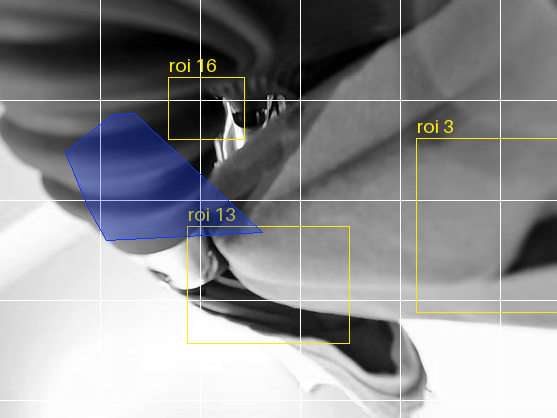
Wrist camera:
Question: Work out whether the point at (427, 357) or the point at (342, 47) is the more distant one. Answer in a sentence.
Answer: Between the point at (427, 357) and the point at (342, 47), the object deeper in the scene is the point at (427, 357).

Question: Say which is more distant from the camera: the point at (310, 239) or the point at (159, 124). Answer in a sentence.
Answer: Of the two, the point at (310, 239) and the point at (159, 124), the farther is the point at (310, 239).

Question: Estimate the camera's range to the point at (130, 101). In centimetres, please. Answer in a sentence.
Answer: The photo places the point at (130, 101) at a depth of 4.8cm.

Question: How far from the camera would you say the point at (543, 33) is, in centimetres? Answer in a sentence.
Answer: The distance between the lens and the point at (543, 33) is 6.2cm.

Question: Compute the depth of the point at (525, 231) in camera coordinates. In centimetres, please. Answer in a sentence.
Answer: The depth of the point at (525, 231) is 6.4cm.

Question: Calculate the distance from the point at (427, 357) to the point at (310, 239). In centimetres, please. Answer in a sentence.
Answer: The point at (427, 357) and the point at (310, 239) are 18.2cm apart.

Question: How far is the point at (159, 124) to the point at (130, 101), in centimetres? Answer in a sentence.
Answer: The distance of the point at (159, 124) from the point at (130, 101) is about 0.8cm.

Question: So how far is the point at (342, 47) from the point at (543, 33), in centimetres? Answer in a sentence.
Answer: The 3D distance between the point at (342, 47) and the point at (543, 33) comes to 4.6cm.

